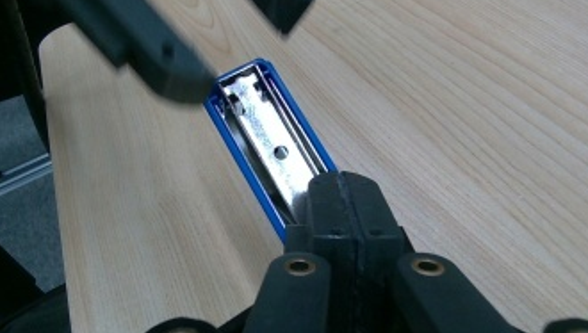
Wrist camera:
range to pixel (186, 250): 17.7 cm.
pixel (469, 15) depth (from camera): 25.0 cm.
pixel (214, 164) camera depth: 20.7 cm.
